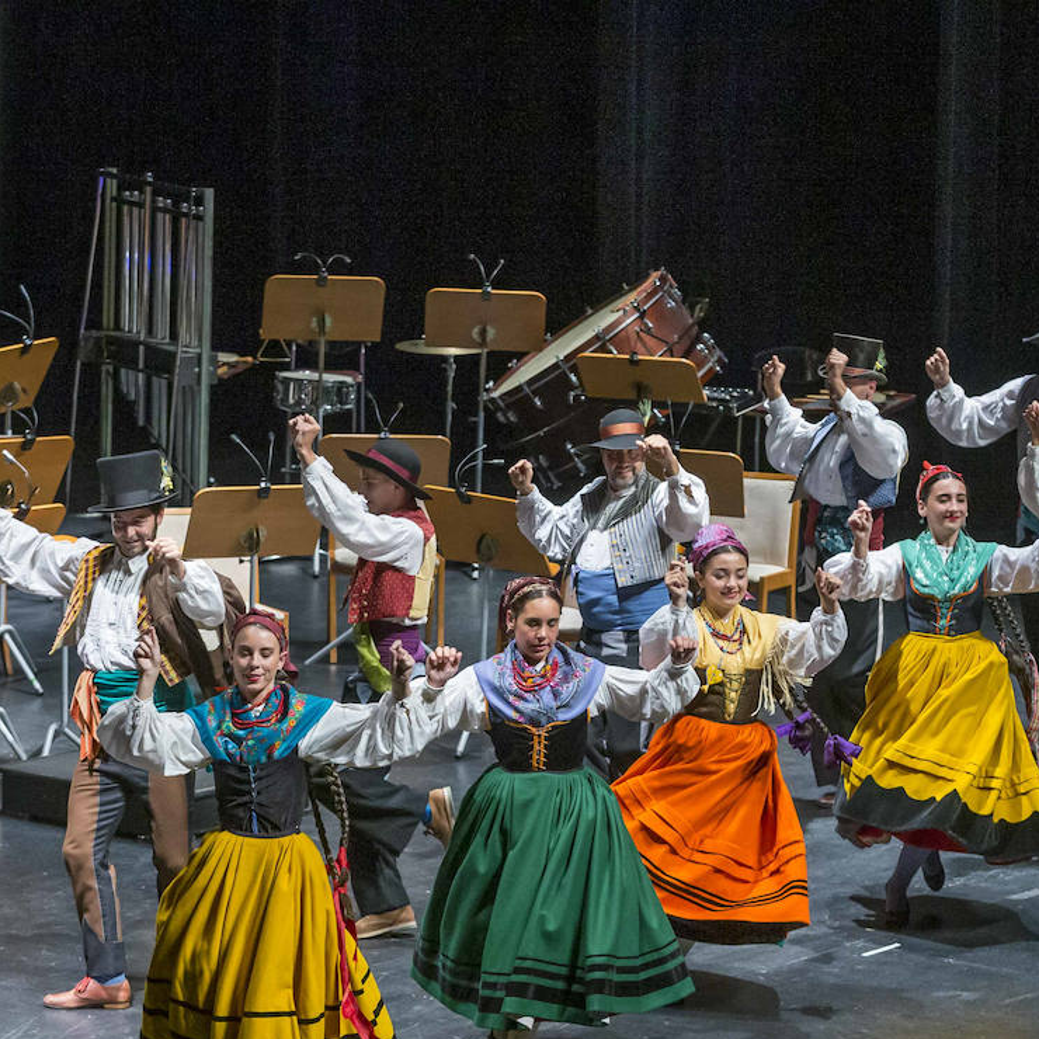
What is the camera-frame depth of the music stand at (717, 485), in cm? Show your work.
Opposite edges: (681, 464), (743, 464)
True span parallel to the image plane ≈ 20.9 cm
Span in pixels = 743 - 681 = 62 px
Focal length ≈ 5000 px
Depth = focal length · true span / span in pixels = 5000 · 20.9 / 62 = 1685.5 cm
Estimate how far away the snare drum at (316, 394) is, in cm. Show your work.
Opposite edges: (274, 391), (357, 397)
True span parallel to the image plane ≈ 35.0 cm
Span in pixels = √((357 - 274)² + (397 - 391)²) = 83 px
Depth = focal length · true span / span in pixels = 5000 · 35.0 / 83 = 2108.4 cm
